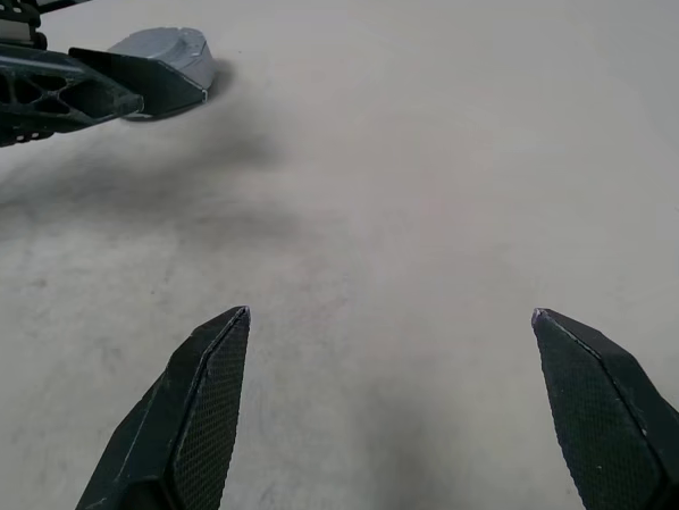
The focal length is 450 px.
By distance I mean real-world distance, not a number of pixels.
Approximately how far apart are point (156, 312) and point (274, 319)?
0.181ft

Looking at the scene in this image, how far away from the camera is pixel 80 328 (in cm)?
19.7

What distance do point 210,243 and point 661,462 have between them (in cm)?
19.6

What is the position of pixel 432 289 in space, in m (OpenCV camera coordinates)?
(0.038, 0.014, 0.185)

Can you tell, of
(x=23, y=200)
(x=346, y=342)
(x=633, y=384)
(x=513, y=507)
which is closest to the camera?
(x=633, y=384)

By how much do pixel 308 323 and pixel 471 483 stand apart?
8.3cm

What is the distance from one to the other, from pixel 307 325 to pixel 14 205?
0.658 ft

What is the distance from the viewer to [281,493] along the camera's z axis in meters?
0.14

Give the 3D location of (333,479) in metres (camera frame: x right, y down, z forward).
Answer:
(-0.002, 0.071, 0.141)

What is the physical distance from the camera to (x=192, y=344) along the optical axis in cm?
8.2

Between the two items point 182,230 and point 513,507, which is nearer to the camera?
point 513,507

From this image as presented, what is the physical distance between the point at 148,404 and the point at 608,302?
0.16 meters

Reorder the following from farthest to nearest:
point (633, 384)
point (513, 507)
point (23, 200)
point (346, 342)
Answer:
point (23, 200)
point (346, 342)
point (513, 507)
point (633, 384)

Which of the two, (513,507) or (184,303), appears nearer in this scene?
(513,507)

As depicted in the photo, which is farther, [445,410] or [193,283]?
[193,283]

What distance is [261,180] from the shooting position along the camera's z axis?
244 millimetres

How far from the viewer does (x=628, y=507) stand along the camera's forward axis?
0.217ft

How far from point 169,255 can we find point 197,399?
161mm

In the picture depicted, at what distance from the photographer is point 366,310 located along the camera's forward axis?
0.18 meters

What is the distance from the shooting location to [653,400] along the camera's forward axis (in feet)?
0.23

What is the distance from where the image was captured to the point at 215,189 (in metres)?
0.24

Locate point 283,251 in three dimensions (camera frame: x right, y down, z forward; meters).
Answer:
(-0.026, -0.002, 0.211)

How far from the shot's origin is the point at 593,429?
7.6 cm
